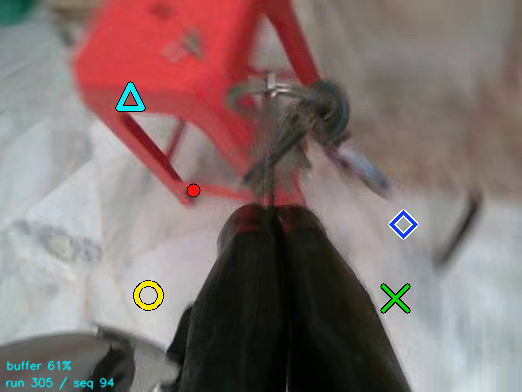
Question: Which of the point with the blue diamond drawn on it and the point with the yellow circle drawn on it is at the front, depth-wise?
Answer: the point with the blue diamond drawn on it

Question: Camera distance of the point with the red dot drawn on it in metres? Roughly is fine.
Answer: roughly 0.73m

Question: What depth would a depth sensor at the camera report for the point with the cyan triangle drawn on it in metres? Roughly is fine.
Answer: roughly 0.43m

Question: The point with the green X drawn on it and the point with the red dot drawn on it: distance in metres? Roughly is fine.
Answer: roughly 0.47m

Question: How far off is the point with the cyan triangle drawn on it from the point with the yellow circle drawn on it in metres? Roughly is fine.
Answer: roughly 0.53m

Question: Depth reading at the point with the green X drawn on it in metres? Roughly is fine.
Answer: roughly 0.63m

